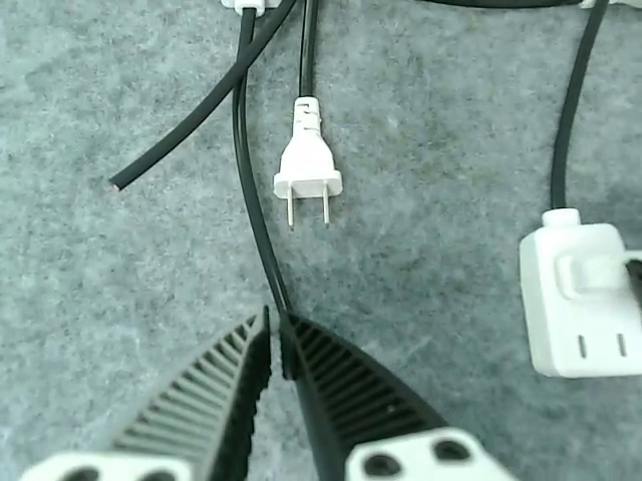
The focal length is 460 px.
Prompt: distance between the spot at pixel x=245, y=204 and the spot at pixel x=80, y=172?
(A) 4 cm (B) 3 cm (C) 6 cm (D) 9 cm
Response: C

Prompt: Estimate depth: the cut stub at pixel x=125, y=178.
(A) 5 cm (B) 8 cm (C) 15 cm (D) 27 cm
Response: C

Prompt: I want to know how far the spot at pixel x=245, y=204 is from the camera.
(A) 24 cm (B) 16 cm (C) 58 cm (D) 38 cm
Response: B

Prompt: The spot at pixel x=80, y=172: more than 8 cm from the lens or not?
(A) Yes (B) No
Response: A

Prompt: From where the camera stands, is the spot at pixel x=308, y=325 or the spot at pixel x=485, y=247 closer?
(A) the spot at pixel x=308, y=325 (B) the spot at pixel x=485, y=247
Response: A

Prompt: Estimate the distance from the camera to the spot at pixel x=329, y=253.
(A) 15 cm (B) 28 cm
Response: A

